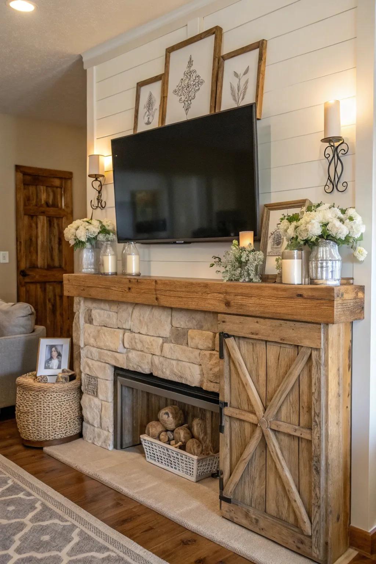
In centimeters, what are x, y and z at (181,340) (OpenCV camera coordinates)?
(-3, 32, 264)

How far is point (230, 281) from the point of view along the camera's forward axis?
2279 millimetres

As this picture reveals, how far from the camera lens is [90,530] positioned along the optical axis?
7.12 feet

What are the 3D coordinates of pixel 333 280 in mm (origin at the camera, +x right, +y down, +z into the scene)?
(583, -7, 1966)

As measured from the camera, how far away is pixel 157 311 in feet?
9.11

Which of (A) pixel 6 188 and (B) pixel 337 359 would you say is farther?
(A) pixel 6 188

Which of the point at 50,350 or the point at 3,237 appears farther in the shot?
the point at 3,237

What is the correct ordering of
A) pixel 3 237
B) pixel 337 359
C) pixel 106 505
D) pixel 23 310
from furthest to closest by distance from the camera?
pixel 3 237 → pixel 23 310 → pixel 106 505 → pixel 337 359

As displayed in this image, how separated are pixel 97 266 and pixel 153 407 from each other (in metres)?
1.01

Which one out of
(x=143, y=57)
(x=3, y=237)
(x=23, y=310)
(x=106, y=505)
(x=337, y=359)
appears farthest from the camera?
(x=3, y=237)

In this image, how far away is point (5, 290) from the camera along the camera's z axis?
490 centimetres

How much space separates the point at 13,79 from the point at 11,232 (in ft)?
5.18

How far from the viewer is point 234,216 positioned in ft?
8.03

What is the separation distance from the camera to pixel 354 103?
2084 mm

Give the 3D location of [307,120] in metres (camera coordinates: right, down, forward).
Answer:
(0.56, -0.75, 2.27)

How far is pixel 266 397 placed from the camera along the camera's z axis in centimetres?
210

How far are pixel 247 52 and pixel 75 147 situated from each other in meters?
3.35

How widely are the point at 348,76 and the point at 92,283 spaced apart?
6.01ft

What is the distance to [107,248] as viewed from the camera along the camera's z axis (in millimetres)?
3137

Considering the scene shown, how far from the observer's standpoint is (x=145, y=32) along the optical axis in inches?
119

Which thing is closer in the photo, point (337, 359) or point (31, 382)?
point (337, 359)

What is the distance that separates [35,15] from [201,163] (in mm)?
1353

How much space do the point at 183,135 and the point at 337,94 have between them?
0.85 m
